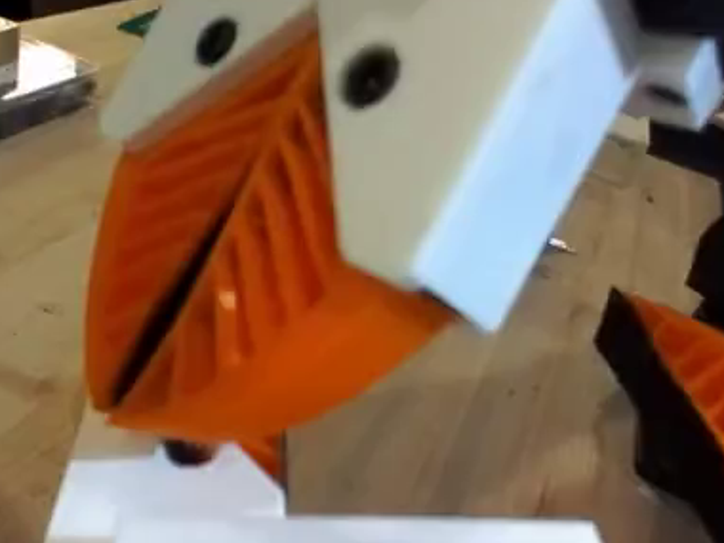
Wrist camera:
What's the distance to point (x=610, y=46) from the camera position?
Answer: Somewhere near 13.2 cm.
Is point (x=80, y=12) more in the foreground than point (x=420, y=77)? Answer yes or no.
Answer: no
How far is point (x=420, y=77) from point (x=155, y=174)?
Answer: Somewhere around 7.0 cm.
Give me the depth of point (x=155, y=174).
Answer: Maybe 15.8 cm.
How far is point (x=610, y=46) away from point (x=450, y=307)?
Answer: ~5.5 cm
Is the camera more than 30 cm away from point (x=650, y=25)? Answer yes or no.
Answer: no
